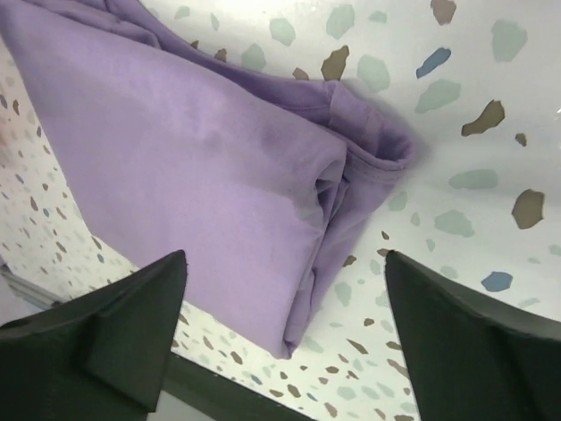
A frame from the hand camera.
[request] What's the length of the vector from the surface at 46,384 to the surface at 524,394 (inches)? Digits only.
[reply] 3.4
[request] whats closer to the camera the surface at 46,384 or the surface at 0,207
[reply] surface at 46,384
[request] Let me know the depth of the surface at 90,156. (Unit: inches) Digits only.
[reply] 10.9
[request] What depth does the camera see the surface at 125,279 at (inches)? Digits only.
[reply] 4.3
